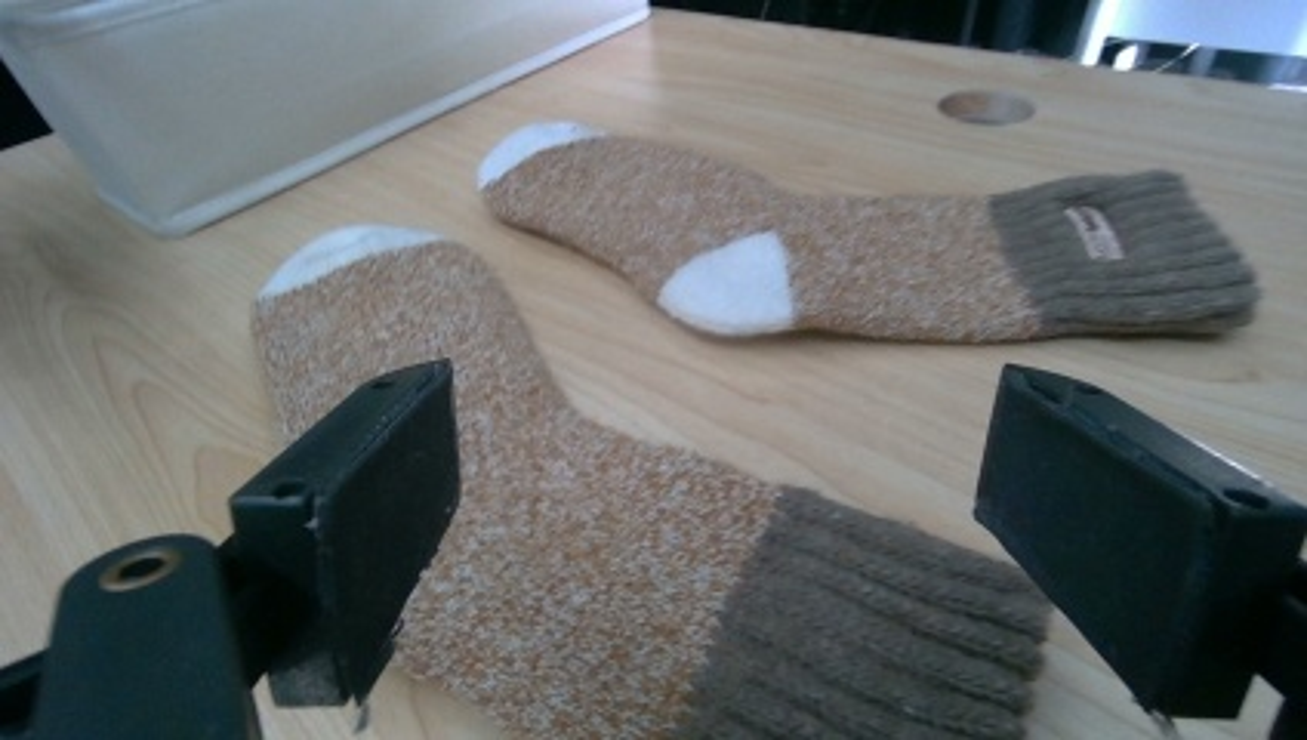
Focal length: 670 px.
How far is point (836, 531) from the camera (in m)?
0.162
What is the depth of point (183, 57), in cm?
32.0
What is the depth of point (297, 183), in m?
0.379
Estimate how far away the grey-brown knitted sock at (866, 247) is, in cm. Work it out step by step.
Actual span ~ 28.2 cm
Opposite edges: (500, 217), (1253, 279)
Span in pixels = sqrt((1253 - 500)**2 + (279 - 217)**2) = 756 px
Depth = focal length * actual span / span in pixels = 670 * 28.2 / 756 = 25.0 cm
